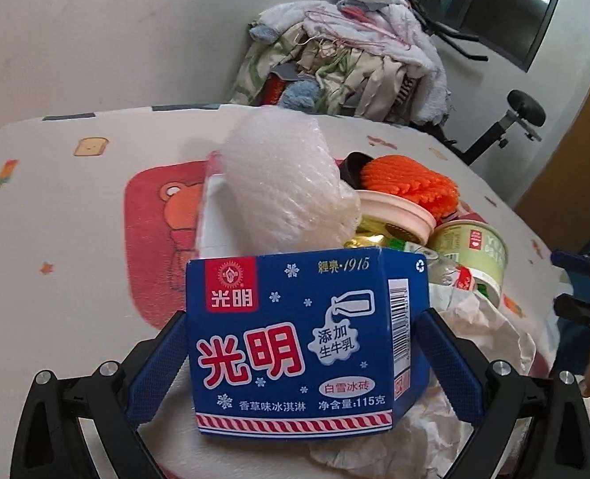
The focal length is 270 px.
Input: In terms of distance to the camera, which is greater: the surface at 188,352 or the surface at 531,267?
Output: surface at 531,267
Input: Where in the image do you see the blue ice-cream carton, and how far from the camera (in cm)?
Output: 304,336, 9.8 centimeters
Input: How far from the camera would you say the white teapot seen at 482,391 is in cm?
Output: no white teapot in this image
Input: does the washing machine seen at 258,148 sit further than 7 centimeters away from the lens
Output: not found
